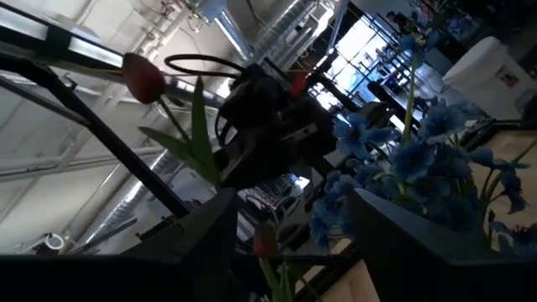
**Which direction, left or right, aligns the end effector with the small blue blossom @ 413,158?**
Easy: right.

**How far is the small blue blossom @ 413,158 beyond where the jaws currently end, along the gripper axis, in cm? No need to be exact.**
About 10 cm, forward only.

